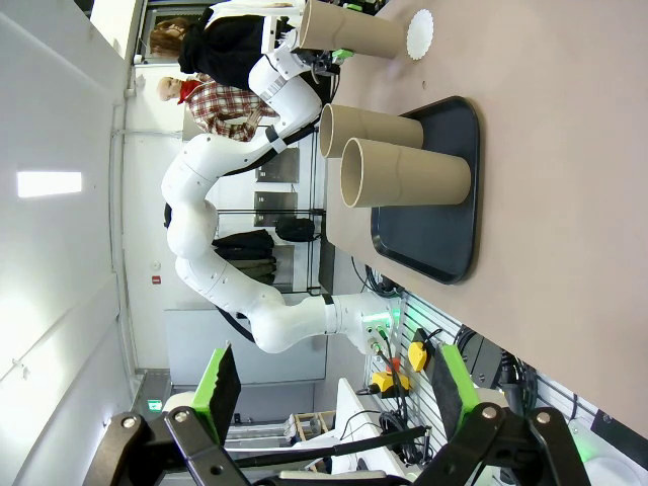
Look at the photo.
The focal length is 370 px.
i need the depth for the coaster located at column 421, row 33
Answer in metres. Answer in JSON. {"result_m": 0.54}
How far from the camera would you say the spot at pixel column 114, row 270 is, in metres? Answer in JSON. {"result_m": 3.78}
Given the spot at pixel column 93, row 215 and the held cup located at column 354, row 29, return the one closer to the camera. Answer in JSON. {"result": "held cup located at column 354, row 29"}
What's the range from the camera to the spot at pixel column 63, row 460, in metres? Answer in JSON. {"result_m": 2.05}
